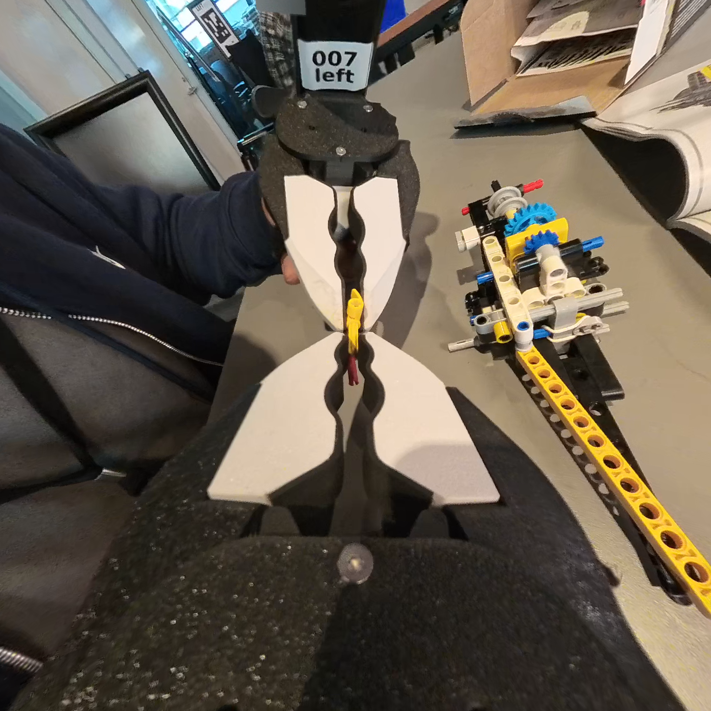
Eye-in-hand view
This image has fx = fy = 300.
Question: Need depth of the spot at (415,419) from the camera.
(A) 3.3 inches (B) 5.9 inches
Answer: (A)

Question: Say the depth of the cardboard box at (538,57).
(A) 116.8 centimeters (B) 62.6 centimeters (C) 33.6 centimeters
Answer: (C)

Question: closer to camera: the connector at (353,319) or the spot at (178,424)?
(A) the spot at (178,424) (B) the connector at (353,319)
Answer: (B)

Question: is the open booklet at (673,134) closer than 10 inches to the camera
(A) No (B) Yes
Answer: (B)

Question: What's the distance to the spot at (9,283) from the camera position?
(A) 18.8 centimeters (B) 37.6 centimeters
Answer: (A)

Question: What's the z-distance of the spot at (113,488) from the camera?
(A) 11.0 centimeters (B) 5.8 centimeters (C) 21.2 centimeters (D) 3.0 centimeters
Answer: (C)

